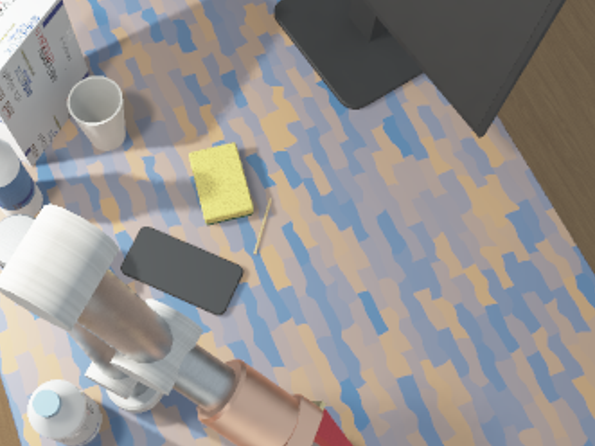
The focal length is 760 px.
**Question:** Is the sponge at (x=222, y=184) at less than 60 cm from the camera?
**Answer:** no

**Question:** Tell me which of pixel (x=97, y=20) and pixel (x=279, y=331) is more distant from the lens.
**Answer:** pixel (x=97, y=20)

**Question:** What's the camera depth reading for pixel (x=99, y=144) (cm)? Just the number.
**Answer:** 106.4

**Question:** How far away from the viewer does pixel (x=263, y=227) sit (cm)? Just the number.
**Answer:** 105.3

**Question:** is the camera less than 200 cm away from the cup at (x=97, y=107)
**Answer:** yes

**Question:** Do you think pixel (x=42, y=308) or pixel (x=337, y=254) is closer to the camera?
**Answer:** pixel (x=42, y=308)

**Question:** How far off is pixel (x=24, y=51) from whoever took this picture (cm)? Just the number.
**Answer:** 91.3

